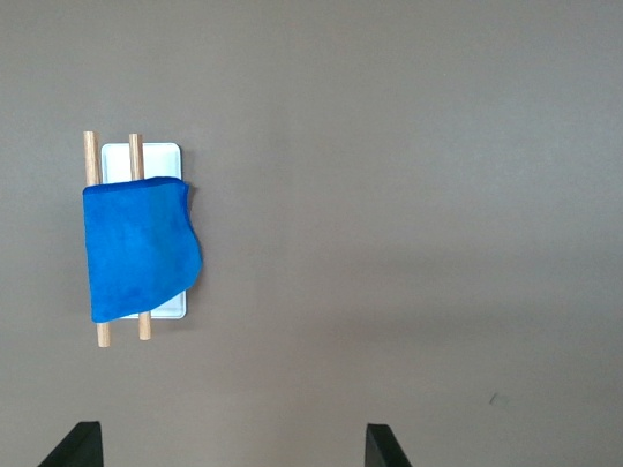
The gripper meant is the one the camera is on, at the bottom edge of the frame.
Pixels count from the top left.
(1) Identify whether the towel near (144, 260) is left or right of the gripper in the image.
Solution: Hmm, left.
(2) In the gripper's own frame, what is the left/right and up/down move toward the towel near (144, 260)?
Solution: Shift 12.6 centimetres left and 5.6 centimetres up.
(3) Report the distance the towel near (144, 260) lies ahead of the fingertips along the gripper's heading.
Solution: 36.0 centimetres.
